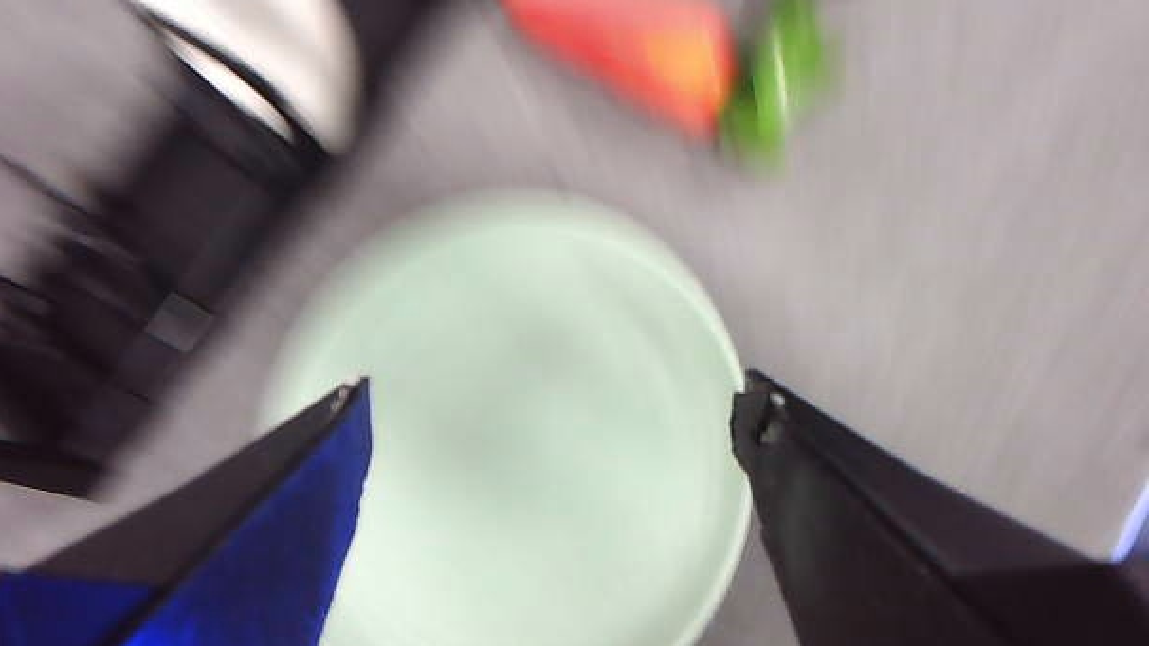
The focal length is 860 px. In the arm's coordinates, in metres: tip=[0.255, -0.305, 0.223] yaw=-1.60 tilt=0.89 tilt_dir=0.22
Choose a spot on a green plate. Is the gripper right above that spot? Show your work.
Green plate: pixel (552, 529)
Spot straight below the gripper: (731, 567)
Gap right in the picture: about -0.069 m
Gap up in the picture: about 0.018 m
Picture right, in the arm's axes = (cos(yaw), sin(yaw)) = (cos(-1.60), sin(-1.60)) = (-0.029, -1.000)
Picture up, in the arm's axes = (-sin(yaw), cos(yaw)) = (1.000, -0.029)
Move = gap right * picture right + gap up * picture up = -0.069 * (-0.029, -1.000) + 0.018 * (1.000, -0.029) = (0.020, 0.068) m
Target = tip + move = (0.255, -0.305) + (0.020, 0.068) = (0.275, -0.237) m
Distance to move = sqrt(0.020^2 + 0.068^2) = 0.071 m
Lined up (within 0.02 m)? 0.071 >= 0.02, so no
